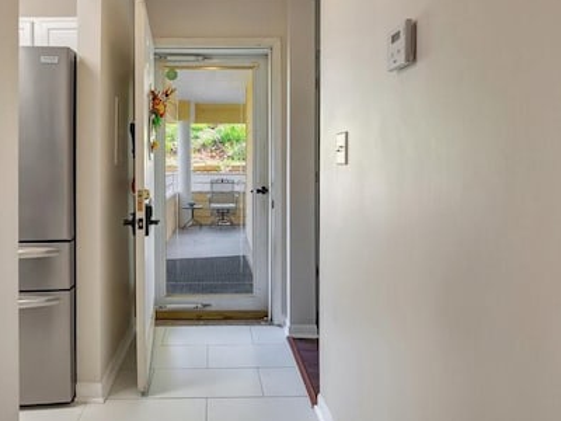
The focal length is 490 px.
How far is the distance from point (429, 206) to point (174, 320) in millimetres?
2910

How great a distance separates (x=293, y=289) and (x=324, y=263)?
1.19 m

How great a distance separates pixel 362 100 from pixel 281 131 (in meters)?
1.82

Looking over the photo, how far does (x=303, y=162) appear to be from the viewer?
11.1 ft

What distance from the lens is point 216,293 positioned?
3983mm

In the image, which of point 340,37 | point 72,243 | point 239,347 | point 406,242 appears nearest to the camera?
point 406,242

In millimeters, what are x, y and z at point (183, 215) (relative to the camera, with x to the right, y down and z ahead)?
(-866, 41, 4238)

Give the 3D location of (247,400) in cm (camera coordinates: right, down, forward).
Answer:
(-18, 95, 253)

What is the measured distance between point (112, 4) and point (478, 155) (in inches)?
94.8

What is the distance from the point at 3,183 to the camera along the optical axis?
1.18 meters

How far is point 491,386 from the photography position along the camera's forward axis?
0.95 metres

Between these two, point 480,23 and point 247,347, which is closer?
point 480,23

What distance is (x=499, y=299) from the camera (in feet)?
3.00

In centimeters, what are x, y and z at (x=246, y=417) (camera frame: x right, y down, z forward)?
(-17, 97, 236)

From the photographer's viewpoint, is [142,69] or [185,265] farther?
[185,265]

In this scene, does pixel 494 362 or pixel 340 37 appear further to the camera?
pixel 340 37

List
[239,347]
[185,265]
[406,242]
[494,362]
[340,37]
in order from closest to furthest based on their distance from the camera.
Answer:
[494,362] → [406,242] → [340,37] → [239,347] → [185,265]

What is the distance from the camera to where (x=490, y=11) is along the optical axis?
909mm

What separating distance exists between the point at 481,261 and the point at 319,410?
5.47 ft

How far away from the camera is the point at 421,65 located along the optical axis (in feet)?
4.03

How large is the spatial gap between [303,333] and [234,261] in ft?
3.46

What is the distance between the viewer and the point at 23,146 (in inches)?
87.0

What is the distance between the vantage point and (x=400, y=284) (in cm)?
140
